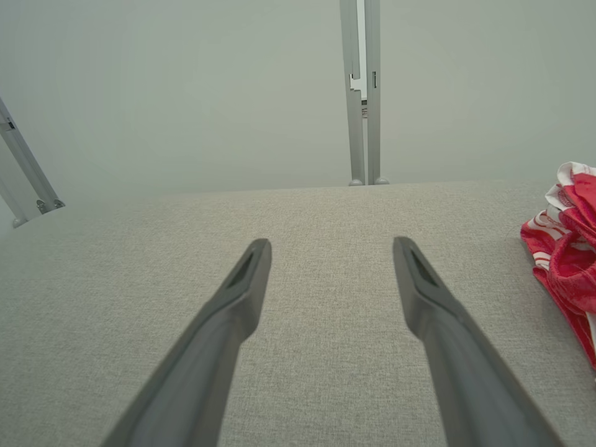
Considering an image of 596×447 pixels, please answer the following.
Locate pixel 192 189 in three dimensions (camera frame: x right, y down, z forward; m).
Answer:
(-0.315, -0.100, 0.952)

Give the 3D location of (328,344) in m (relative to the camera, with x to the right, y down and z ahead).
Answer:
(0.026, 0.099, 0.249)

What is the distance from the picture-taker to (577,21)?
54.1 cm

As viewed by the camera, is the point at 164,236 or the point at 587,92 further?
the point at 587,92

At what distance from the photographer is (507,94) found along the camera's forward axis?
2.094 feet

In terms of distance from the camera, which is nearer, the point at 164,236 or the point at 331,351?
the point at 331,351

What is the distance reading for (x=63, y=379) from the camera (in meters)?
0.269

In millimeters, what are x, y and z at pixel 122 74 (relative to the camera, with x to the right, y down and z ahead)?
(-443, -379, 802)

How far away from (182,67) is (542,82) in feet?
2.702

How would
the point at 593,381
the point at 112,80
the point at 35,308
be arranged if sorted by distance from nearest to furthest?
the point at 593,381 < the point at 35,308 < the point at 112,80

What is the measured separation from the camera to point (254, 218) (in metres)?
0.438

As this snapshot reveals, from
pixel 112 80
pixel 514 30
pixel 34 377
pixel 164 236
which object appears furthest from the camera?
pixel 112 80

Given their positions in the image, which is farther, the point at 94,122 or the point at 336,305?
the point at 94,122

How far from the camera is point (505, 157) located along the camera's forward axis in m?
0.708

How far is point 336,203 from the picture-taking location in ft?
1.474

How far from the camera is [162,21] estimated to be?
0.716 metres

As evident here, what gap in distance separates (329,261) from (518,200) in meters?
0.279

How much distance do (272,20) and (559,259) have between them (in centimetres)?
70.1

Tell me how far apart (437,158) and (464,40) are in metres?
0.262

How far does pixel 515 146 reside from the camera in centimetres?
68.8

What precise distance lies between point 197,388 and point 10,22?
1.146 meters

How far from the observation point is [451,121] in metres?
0.697

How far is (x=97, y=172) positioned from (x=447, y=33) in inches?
40.63
